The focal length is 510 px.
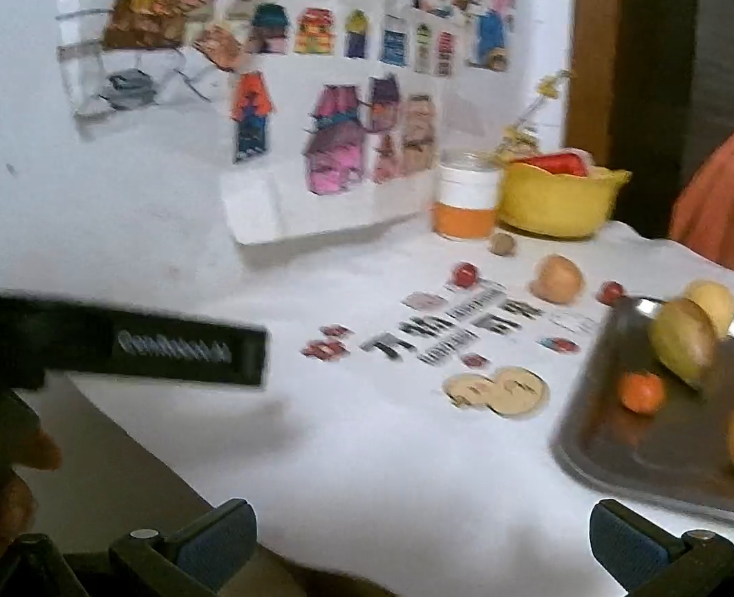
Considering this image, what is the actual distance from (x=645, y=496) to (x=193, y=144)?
400 mm

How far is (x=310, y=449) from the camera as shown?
0.263m

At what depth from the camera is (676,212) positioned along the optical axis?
0.885 meters

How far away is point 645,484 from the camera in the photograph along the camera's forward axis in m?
0.212

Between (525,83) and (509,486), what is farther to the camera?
(525,83)

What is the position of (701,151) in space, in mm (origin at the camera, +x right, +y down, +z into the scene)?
(623, -310, 816)

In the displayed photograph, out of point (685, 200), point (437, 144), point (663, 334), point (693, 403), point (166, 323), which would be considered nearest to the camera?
point (166, 323)

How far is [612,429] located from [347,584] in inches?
7.26

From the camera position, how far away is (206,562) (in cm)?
9.5

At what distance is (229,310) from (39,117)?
228 millimetres

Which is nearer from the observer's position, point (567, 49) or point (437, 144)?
point (437, 144)

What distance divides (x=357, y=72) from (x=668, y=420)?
0.419 m

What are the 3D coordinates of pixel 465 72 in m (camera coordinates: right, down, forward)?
(0.125, -0.311, 0.651)

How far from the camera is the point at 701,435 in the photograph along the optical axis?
0.263 metres

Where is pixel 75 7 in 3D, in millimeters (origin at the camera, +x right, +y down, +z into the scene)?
(-207, -211, 279)

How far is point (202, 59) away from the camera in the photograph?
376mm

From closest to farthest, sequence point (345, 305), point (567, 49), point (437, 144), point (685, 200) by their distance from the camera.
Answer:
point (345, 305) → point (437, 144) → point (567, 49) → point (685, 200)

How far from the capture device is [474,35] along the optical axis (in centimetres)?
64.2

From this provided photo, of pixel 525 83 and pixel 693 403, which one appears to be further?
pixel 525 83

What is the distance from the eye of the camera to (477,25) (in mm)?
641

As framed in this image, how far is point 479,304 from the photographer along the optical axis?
45.6cm

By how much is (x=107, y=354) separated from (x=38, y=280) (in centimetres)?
25.5

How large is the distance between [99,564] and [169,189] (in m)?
0.362
